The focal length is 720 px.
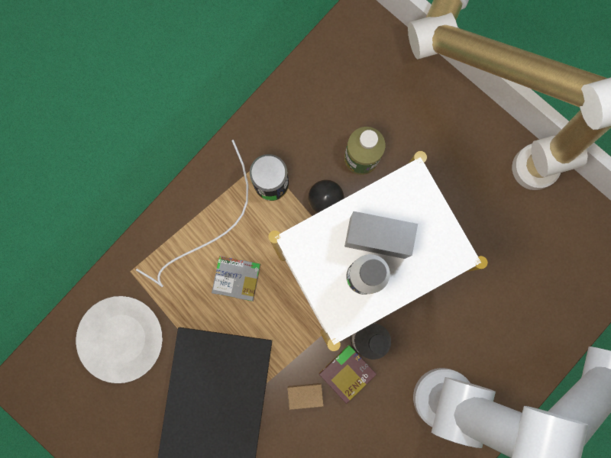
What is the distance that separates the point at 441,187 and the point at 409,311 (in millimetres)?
243

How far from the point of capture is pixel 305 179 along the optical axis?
1.372 m

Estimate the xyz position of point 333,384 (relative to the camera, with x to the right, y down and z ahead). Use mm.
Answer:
(51, 282, 1304)

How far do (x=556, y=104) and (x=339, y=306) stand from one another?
1.576 metres

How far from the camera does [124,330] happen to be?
1.338 m

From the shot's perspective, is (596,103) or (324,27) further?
(324,27)

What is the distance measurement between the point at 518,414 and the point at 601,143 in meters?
1.475

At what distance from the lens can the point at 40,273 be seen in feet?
7.181

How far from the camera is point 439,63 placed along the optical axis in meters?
1.396

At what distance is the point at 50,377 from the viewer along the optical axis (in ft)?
4.372

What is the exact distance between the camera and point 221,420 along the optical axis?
130.1 cm

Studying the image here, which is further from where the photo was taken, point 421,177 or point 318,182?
point 318,182

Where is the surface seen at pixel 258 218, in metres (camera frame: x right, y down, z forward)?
(-0.089, -0.020, 1.364)

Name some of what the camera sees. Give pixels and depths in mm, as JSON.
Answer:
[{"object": "box", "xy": [347, 374], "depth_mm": 1306}, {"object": "bottle", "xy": [364, 150], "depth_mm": 1239}]

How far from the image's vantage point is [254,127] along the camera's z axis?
4.535ft

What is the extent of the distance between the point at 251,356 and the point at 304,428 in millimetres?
165

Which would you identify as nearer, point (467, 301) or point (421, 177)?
point (421, 177)

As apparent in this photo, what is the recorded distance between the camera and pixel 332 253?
37.50 inches
